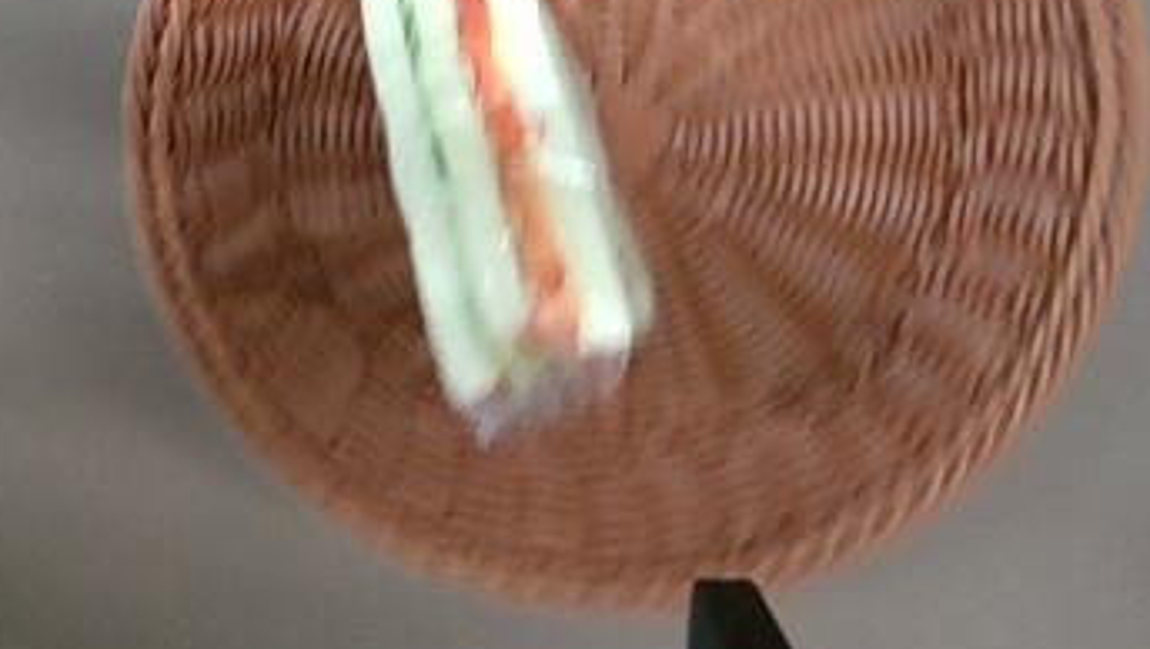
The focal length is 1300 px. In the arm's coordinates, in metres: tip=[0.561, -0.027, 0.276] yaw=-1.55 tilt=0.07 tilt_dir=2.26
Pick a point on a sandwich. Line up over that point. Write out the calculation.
Sandwich: at (496, 165)
Spot straight below the gripper: (397, 245)
Offset right in the picture ≈ 0.025 m
Offset up in the picture ≈ 0.019 m
Picture right, in the arm's axes = (cos(yaw), sin(yaw)) = (cos(-1.55), sin(-1.55)) = (0.021, -1.000)
Picture up, in the arm's axes = (-sin(yaw), cos(yaw)) = (1.000, 0.021)
Move = offset right · picture right + offset up · picture up = 0.025 · (0.021, -1.000) + 0.019 · (1.000, 0.021) = (0.020, -0.025) m
Target = tip + move = (0.561, -0.027) + (0.020, -0.025) = (0.581, -0.052) m
Distance to move = √(0.020² + (-0.025)²) = 0.032 m
Already lined up (within 0.02 m)? 0.032 ≥ 0.02, so no
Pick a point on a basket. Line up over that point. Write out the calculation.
Basket: at (907, 31)
Spot straight below the gripper: (397, 245)
Offset right in the picture ≈ 0.154 m
Offset up in the picture ≈ 0.046 m
Picture right, in the arm's axes = (cos(yaw), sin(yaw)) = (cos(-1.55), sin(-1.55)) = (0.021, -1.000)
Picture up, in the arm's axes = (-sin(yaw), cos(yaw)) = (1.000, 0.021)
Move = offset right · picture right + offset up · picture up = 0.154 · (0.021, -1.000) + 0.046 · (1.000, 0.021) = (0.049, -0.153) m
Target = tip + move = (0.561, -0.027) + (0.049, -0.153) = (0.610, -0.180) m
Distance to move = √(0.049² + (-0.153)²) = 0.161 m
Already lined up (within 0.02 m)? 0.161 ≥ 0.02, so no
